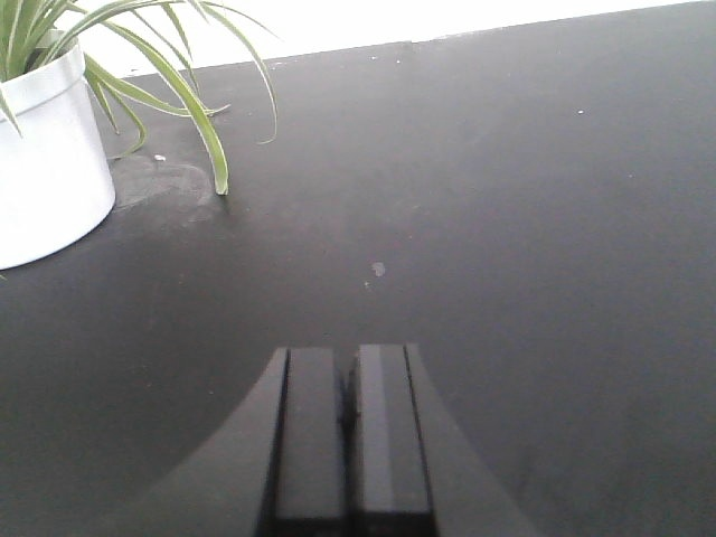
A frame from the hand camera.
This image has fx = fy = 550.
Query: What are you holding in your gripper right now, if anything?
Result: I'm not holding any object that I can see.
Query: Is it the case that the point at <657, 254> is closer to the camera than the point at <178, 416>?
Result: No
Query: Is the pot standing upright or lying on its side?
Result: The pot is standing upright.
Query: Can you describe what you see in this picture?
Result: I see a dark, mostly bare surface with a few specks on it, a white pot holding a plant with long green-and-pale striped leaves at the upper left, and my gripper's dark fingers at the bottom.
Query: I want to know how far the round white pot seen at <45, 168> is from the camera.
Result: 0.389 m
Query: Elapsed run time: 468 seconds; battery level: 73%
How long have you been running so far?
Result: 468 seconds
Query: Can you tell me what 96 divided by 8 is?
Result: 96 divided by 8 is 12.
